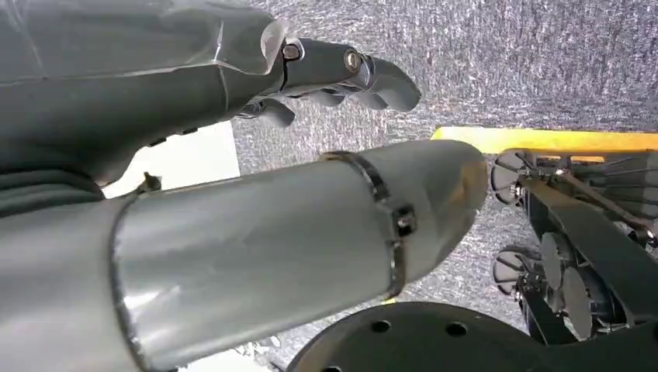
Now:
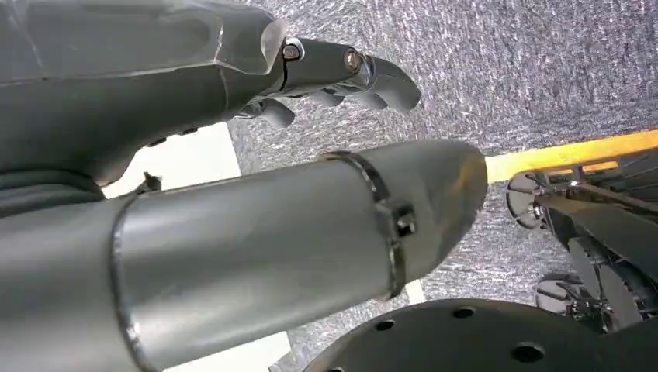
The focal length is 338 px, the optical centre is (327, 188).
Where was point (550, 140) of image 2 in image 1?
[548, 123]
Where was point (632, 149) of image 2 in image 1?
[622, 148]
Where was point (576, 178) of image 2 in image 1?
[563, 167]
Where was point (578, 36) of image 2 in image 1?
[610, 19]
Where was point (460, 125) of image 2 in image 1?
[464, 90]
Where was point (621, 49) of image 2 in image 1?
[647, 44]
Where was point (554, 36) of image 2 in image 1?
[586, 13]
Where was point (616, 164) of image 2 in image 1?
[602, 159]
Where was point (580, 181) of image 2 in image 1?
[564, 171]
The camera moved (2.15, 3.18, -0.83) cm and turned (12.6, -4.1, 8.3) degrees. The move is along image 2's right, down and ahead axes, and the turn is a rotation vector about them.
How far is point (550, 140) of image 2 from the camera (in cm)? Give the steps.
Same point in image 1: (548, 123)
Lens distortion: small
Corrected for the turn = (548, 123) rotated by (-12.6, 4.1, -8.3) degrees = (570, 163)
Parallax in y = 163 - 140 = 23 px
Pixels from centre = 163 - 188 = -25 px
Depth = (focal length * move down - pixels from centre * move ahead) / parallax = (338 * 3.18 - (-25) * (-0.83)) / 23 = (1074.84 - 20.75) / 23 = 1054.09 / 23 = 45.8 cm
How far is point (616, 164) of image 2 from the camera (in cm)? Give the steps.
Same point in image 1: (602, 159)
Lens distortion: small
Corrected for the turn = (602, 159) rotated by (-12.6, 4.1, -8.3) degrees = (640, 190)
Parallax in y = 190 - 164 = 26 px
Pixels from centre = 190 - 188 = 2 px
Depth = (focal length * move down - pixels from centre * move ahead) / parallax = (338 * 3.18 - 2 * (-0.83)) / 26 = (1074.84 - (-1.66)) / 26 = 1076.5 / 26 = 41.4 cm
